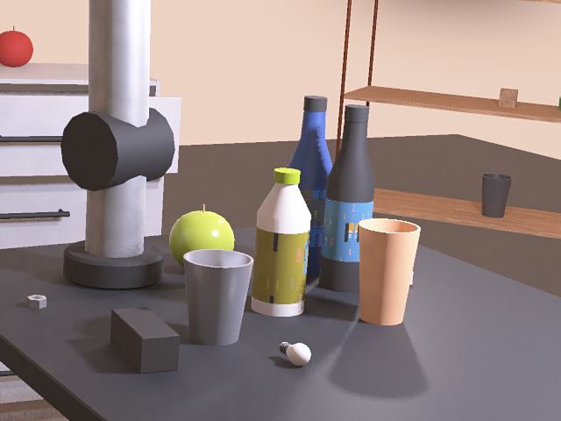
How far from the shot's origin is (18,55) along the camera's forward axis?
2.535 m

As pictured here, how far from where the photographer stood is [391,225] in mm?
1432

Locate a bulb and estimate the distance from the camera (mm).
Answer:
(296, 353), 1235 mm

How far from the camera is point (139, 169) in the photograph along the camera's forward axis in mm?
1454

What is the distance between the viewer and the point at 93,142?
1433mm

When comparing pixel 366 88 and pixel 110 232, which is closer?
pixel 110 232

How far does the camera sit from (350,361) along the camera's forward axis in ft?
4.165

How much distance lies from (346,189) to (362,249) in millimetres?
123

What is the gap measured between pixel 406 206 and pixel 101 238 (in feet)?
4.971

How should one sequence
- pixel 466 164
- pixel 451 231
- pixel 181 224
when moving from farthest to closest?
pixel 466 164 → pixel 451 231 → pixel 181 224

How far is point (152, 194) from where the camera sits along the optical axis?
97.24 inches

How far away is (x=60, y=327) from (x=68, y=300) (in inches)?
3.93

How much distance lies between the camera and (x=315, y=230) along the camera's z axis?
5.145 ft

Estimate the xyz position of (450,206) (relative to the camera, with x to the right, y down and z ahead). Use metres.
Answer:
(0.412, -0.010, 2.929)

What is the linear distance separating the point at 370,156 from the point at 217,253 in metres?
5.363

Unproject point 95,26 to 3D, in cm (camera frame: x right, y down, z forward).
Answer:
(-21.7, -21.6, 142.6)

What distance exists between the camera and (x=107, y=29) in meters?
1.418

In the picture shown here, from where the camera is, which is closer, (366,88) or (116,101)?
(116,101)
